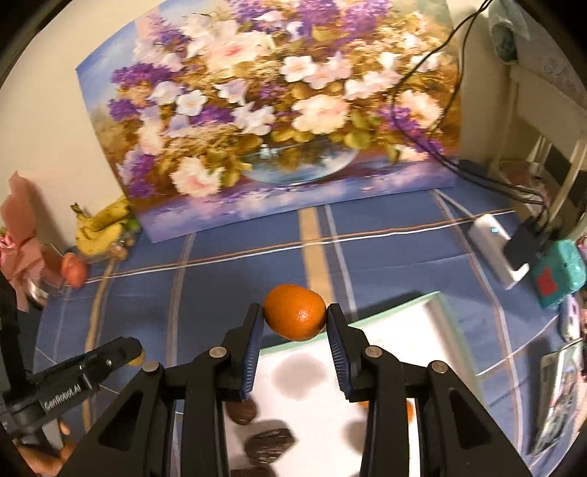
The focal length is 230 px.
What's the distance from my viewpoint to pixel <219, 107> in cm?
24.1
Tell me how far into the scene pixel <333, 262> sits, measured from the camera. I need it in cm.
28.5
If you stretched a string from pixel <375, 105> straight to pixel <255, 236>, how long would it be in cm?
26.2
how about pixel <228, 201>, is it farther than 80 cm from the camera
no
How far off is pixel <375, 105> from whoever took this picture in cm?
24.5
what depth is pixel <255, 236> at
I need it in cm.
34.1
Is pixel <311, 395> nearer to the camera than pixel <290, 189>, or the other way round?
pixel <311, 395>
Give me the direct distance from pixel <333, 262> to pixel <311, 395>. I need it in cm.
16.4
